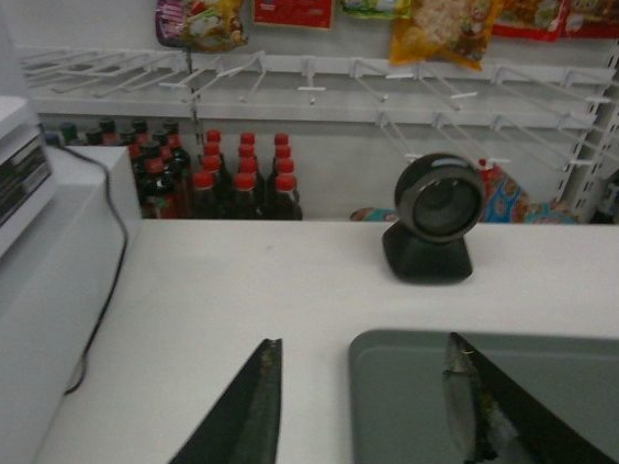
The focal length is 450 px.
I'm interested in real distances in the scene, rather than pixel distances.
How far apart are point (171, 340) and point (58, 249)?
0.12 m

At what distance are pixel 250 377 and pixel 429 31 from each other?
2.955 feet

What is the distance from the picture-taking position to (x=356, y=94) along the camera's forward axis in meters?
0.94

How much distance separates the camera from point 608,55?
932 millimetres

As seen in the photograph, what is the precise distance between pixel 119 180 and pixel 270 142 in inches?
21.30

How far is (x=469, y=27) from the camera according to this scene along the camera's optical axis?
0.84m

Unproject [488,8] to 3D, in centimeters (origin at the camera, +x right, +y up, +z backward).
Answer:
(33.2, 41.5, -82.8)

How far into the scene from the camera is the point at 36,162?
0.33 meters

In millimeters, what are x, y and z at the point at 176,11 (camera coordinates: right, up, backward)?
(-236, 392, -808)

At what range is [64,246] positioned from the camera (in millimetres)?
341

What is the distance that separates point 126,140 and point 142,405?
2.109 feet

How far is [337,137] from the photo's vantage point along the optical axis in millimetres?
992

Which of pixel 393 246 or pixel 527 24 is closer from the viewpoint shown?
pixel 393 246

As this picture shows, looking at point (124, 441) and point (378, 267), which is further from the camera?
point (378, 267)

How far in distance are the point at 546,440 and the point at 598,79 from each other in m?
1.11

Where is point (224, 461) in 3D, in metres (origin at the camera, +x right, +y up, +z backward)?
(-0.013, -0.034, -0.064)

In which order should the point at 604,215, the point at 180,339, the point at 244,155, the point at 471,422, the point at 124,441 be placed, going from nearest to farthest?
the point at 471,422
the point at 124,441
the point at 180,339
the point at 244,155
the point at 604,215

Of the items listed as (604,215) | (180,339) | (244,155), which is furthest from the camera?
(604,215)

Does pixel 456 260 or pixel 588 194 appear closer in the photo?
pixel 456 260

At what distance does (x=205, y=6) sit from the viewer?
31.34 inches

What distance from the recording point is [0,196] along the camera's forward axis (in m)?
0.29

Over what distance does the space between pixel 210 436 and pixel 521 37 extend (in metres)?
1.00

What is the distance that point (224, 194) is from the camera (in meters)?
0.78
